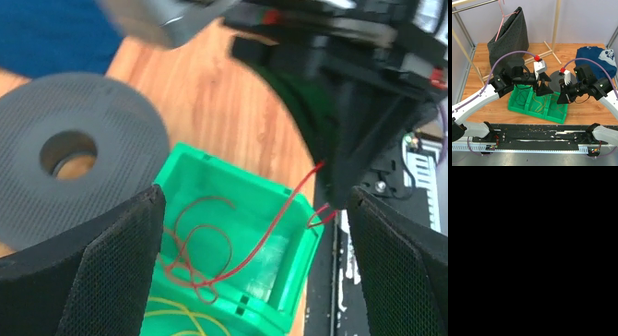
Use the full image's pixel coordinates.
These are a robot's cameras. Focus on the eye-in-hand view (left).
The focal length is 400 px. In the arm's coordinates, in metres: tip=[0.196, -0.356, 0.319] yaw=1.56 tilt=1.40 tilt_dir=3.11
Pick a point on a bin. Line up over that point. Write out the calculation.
Bin: at (193, 169)
Where the gripper would land: (218, 295)
Offset right in the picture ≈ -0.033 m
Offset up in the picture ≈ 0.130 m
Picture right, in the arm's axes = (cos(yaw), sin(yaw)) = (cos(1.56), sin(1.56)) = (0.011, 1.000)
Picture up, in the arm's axes = (-sin(yaw), cos(yaw)) = (-1.000, 0.011)
Move = offset right × picture right + offset up × picture up = -0.033 × (0.011, 1.000) + 0.130 × (-1.000, 0.011) = (-0.130, -0.032) m
New position = tip + move = (0.196, -0.356) + (-0.130, -0.032) = (0.066, -0.388) m
Distance to move = √((-0.130)² + (-0.032)²) = 0.134 m
Already lined up (within 0.02 m)? 0.134 ≥ 0.02, so no
